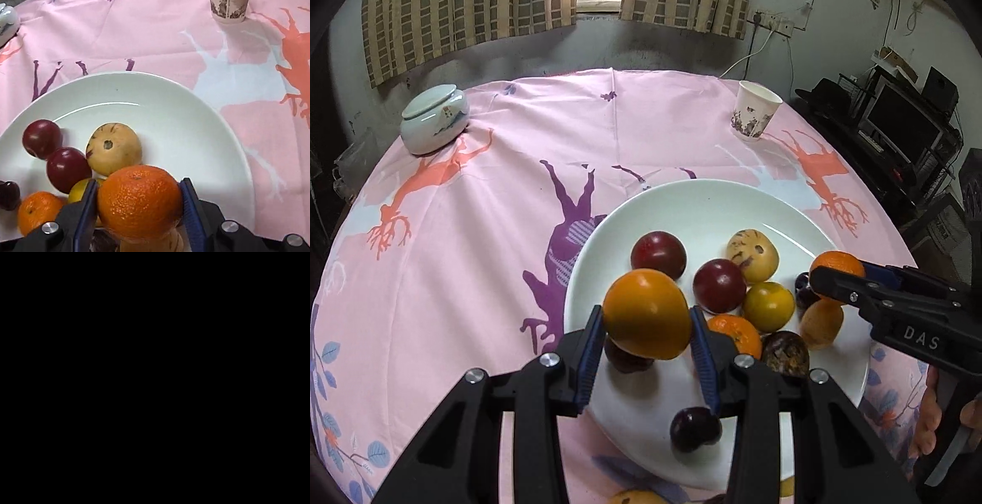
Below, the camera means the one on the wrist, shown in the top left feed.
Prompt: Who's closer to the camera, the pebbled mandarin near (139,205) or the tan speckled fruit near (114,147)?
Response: Going with the pebbled mandarin.

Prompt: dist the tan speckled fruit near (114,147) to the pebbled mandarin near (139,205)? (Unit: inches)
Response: Close to 3.1 inches.

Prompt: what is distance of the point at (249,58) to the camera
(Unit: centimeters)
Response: It's roughly 23.8 centimeters from the lens.

